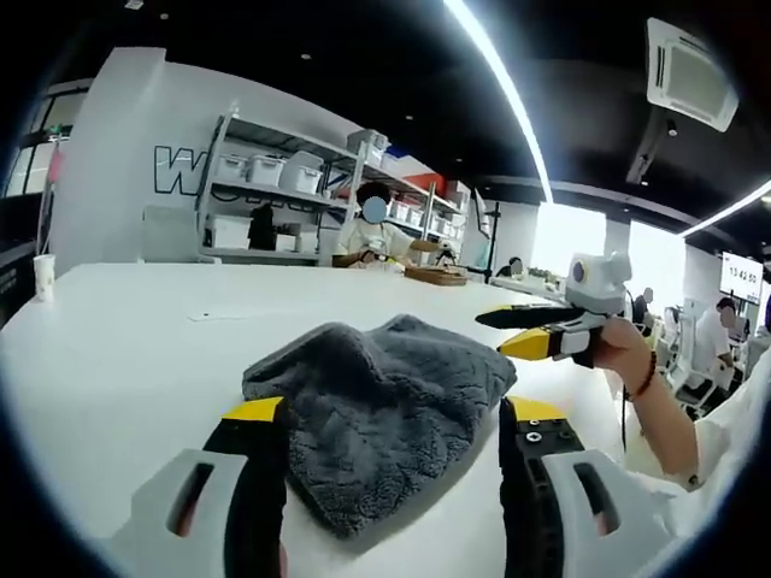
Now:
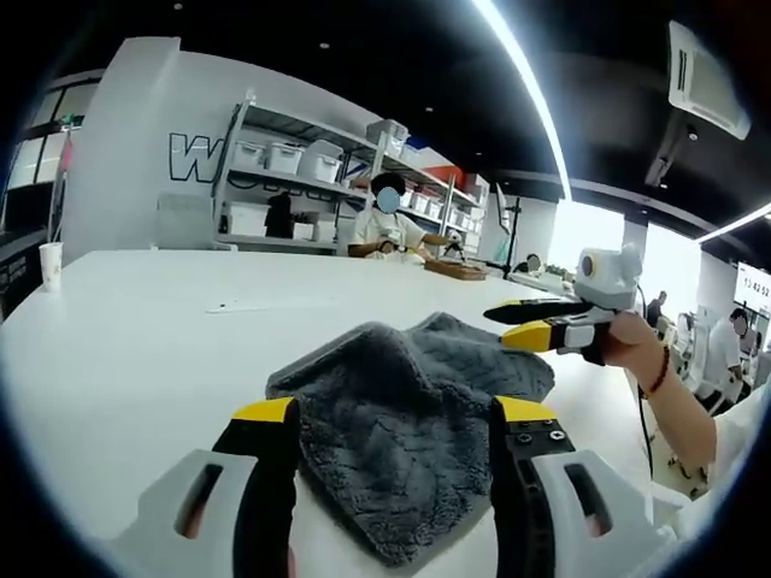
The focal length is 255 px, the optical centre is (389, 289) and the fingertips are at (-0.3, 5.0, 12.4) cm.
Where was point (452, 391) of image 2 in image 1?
[405, 383]
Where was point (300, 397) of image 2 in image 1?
[268, 388]
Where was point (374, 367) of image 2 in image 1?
[333, 362]
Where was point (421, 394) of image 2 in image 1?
[375, 385]
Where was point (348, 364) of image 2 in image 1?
[311, 359]
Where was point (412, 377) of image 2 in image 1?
[366, 370]
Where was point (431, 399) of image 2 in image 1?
[385, 390]
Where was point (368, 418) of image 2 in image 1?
[326, 406]
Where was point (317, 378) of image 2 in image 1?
[284, 371]
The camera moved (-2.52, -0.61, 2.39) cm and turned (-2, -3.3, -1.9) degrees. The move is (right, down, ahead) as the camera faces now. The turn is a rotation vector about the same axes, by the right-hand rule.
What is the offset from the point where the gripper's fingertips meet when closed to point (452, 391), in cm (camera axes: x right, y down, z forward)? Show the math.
Match in image 1: (405, 383)
Lens distortion: too large to triangulate
Estimated depth ≈ 18.0 cm
Right of the camera ≈ 4.8 cm
Down from the camera ≈ 7.9 cm
From the fingertips = (right, down, depth) − fingertips = (4.8, 7.9, 18.0) − (-0.3, 5.0, 12.4) = (5.1, 2.9, 5.6) cm
Between the fingers? no
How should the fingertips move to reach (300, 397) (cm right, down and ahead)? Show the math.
Match in image 1: (268, 388)
Lens distortion: large, but it has little effect on this depth
Corrected for the turn = (268, 388) rotated by (2, 3.3, 1.9) degrees = (284, 372)
Parallax in y = 372 − 397 = -25 px
Pixels from centre = 372 − 289 = 83 px
Depth = (focal length × move down − pixels from centre × move ahead) / parallax = (255 × (-0.61) − 83 × 2.39) / (-25) = (-155.55 − 198.37) / (-25) = -353.92 / (-25) = 14.2 cm
Right of the camera ≈ -5.6 cm
Down from the camera ≈ 6.8 cm
From the fingertips = (right, down, depth) − fingertips = (-5.6, 6.8, 14.2) − (-0.3, 5.0, 12.4) = (-5.3, 1.8, 1.8) cm
Between the fingers? no
